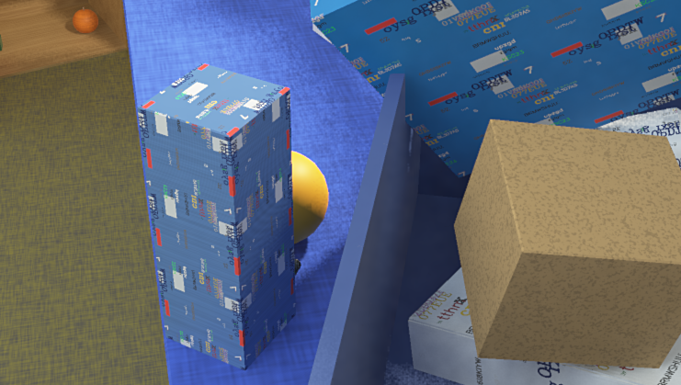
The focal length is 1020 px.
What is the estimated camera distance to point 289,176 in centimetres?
70.1

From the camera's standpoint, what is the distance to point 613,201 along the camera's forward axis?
48.3 cm

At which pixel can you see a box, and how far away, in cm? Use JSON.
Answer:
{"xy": [580, 246], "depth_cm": 45.7}

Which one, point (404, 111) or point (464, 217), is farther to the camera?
point (404, 111)

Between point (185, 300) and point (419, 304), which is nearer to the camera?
point (185, 300)

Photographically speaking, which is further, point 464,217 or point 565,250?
point 464,217

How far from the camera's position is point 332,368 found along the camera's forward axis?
422mm

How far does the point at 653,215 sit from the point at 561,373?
105 millimetres

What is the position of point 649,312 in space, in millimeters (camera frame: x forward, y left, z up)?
(484, -147, -57)

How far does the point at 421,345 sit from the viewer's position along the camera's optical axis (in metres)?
0.589

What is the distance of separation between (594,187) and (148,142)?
11.70 inches

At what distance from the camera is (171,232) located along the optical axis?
689 mm

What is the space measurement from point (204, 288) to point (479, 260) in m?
0.252

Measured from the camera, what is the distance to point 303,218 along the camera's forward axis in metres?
0.809

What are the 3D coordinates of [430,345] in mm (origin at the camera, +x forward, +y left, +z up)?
(584, -52, -88)

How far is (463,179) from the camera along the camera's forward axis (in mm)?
888

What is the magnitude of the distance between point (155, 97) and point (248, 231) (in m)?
0.105

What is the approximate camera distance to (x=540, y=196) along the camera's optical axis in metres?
0.478
